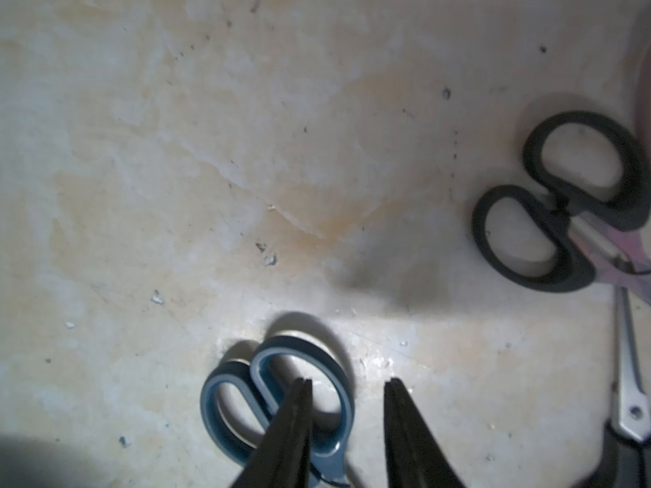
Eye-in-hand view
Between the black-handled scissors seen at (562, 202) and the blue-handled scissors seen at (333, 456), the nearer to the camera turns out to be the black-handled scissors.
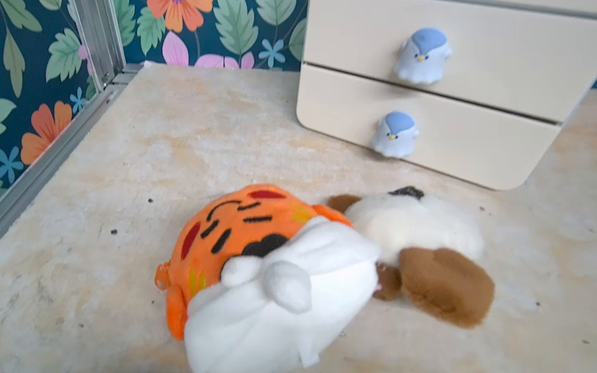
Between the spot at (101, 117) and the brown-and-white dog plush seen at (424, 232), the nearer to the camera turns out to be the brown-and-white dog plush seen at (424, 232).
